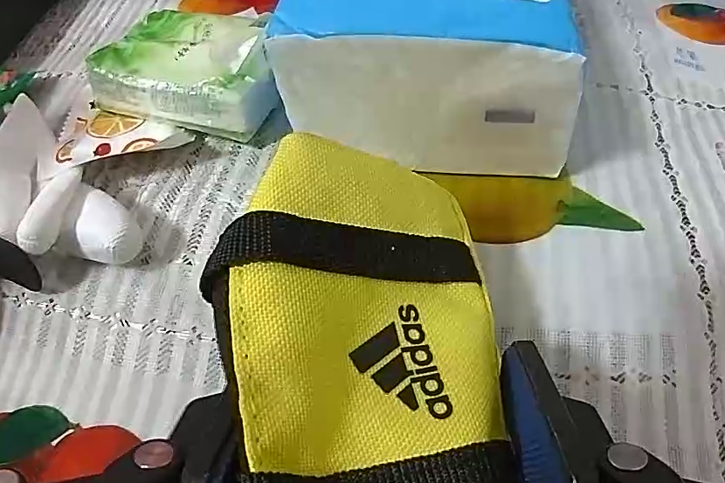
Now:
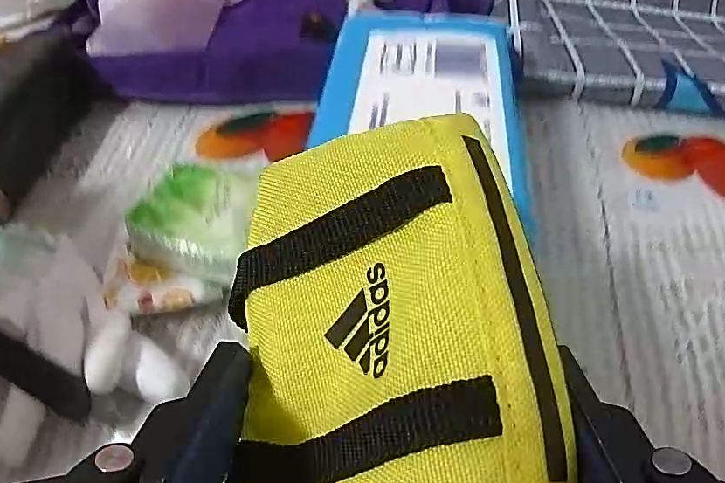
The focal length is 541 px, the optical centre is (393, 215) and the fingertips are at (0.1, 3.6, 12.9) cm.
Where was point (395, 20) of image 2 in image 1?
out of view
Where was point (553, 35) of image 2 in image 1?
out of view
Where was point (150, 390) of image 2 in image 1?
[93, 244]
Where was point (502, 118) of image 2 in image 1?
out of view
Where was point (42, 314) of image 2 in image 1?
out of view
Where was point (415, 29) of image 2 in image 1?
out of view
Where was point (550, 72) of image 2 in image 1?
out of view
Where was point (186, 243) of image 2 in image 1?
[154, 82]
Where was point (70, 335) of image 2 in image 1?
[15, 202]
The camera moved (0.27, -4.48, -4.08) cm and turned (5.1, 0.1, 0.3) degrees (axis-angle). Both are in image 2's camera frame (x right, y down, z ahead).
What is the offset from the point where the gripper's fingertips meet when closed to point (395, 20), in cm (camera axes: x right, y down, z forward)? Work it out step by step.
In image 1: out of view, so can't triangulate
Depth by eye ≈ 27.1 cm
Right of the camera ≈ 0.1 cm
Down from the camera ≈ -10.2 cm
Offset = (right, down, depth) − fingertips = (0.1, -10.2, 27.1) − (0.1, 3.6, 12.9) = (0.0, -13.8, 14.2) cm
If I closed now, would that point be between the fingertips? no
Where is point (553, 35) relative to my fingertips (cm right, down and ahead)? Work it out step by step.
In image 1: out of view, so can't triangulate
Depth by eye ≈ 32.5 cm
Right of the camera ≈ 10.3 cm
Down from the camera ≈ -11.6 cm
Offset = (right, down, depth) − fingertips = (10.3, -11.6, 32.5) − (0.1, 3.6, 12.9) = (10.2, -15.2, 19.6) cm
If I closed now, would that point be between the fingertips? no
